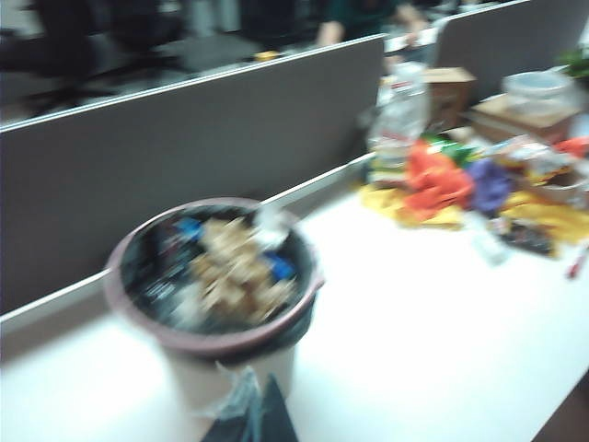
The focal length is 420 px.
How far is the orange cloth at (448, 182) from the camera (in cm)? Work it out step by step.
Actual size ≈ 16.4 cm
Edge pixels: (407, 178), (473, 185)
Size in the image = √((473 - 407)² + (185 - 178)²) = 66 px
Distance from the camera = focal length · actual size / size in the image = 420 · 16.4 / 66 = 104.4 cm
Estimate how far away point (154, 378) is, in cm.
67.4
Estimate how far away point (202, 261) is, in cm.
48.2
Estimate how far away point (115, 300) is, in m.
0.46
